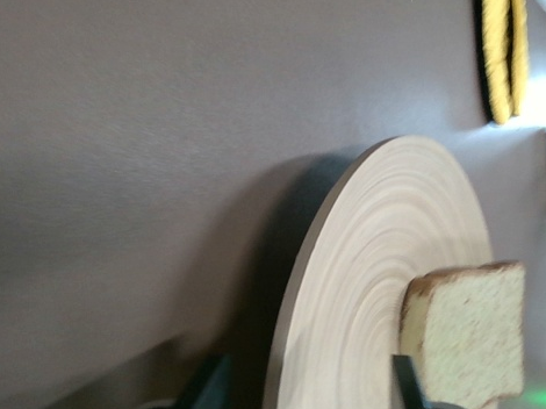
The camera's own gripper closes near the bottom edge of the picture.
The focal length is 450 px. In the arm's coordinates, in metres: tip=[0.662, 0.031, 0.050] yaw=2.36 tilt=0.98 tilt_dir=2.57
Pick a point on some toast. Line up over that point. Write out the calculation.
Toast: pixel (467, 329)
Going straight down, the gripper lands at: (285, 389)
Error right in the picture ≈ 0.207 m
Error up in the picture ≈ -0.004 m
Picture right, in the arm's axes = (cos(yaw), sin(yaw)) = (cos(2.36), sin(2.36)) = (-0.710, 0.704)
Picture up, in the arm's axes = (-sin(yaw), cos(yaw)) = (-0.704, -0.710)
Move = error right × picture right + error up × picture up = 0.207 × (-0.710, 0.704) + (-0.004) × (-0.704, -0.710) = (-0.144, 0.149) m
Target = tip + move = (0.662, 0.031) + (-0.144, 0.149) = (0.518, 0.180) m
Length of the move = √((-0.144)² + 0.149²) = 0.207 m
Lined up before moving (within 0.02 m)? 0.207 ≥ 0.02, so no
